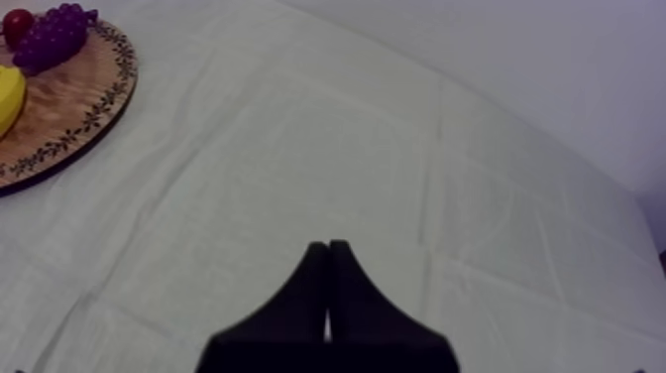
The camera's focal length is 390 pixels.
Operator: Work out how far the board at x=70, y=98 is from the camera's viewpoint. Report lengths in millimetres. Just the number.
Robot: 346
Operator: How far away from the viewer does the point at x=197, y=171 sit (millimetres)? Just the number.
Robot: 335
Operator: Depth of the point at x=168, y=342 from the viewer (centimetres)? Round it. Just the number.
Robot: 23
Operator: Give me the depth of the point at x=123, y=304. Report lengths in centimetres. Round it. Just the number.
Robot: 24
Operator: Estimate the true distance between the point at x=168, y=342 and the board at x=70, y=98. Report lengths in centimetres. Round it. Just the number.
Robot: 30
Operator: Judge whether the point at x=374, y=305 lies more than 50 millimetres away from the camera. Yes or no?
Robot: Yes
